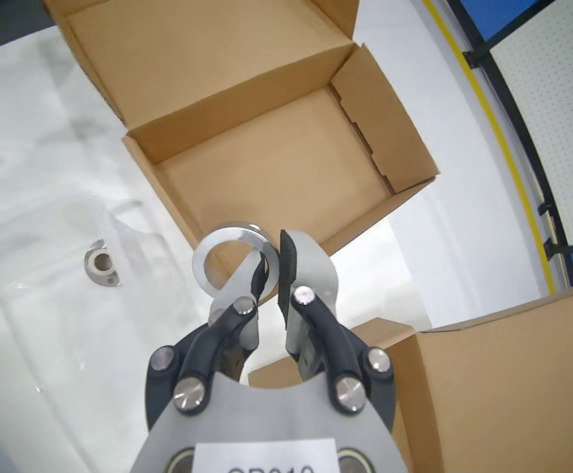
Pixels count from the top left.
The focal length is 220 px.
**Question:** Measure the width of the flanged mount located at (x=102, y=268) from the image. No need to be exact.
**Answer:** about 31 mm

**Question:** Need to know how long the flanged mount located at (x=102, y=268) is before moving on. No need to be exact.
**Answer:** about 50 mm

**Question:** Tell me the distance from the viewpoint to the table located at (x=54, y=179). No need to be exact.
**Answer:** about 240 mm

